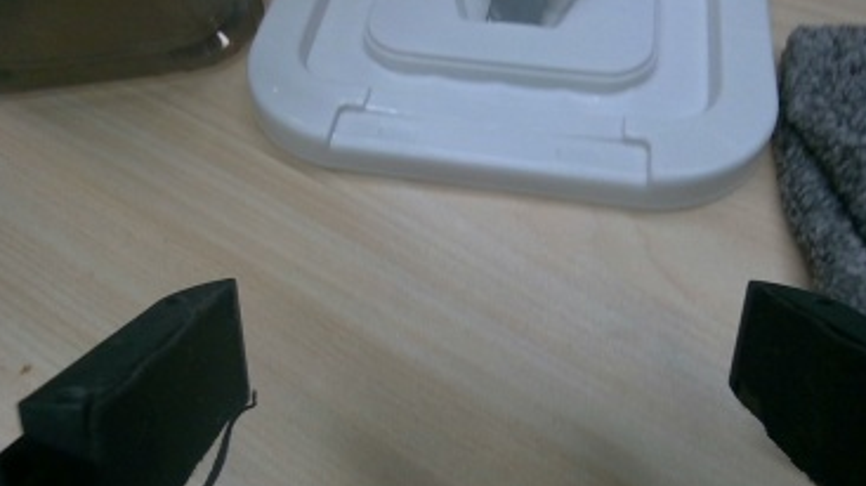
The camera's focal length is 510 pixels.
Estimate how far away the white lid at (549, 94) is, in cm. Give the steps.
Real size ≈ 15.9 cm
Edge pixels: (253, 94), (775, 94)
Size in the image = 775 − 253 = 522 px
Distance from the camera = focal length × real size ÷ size in the image = 510 × 15.9 ÷ 522 = 15.5 cm
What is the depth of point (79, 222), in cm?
15.4
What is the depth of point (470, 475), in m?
0.120
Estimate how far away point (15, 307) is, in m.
0.142
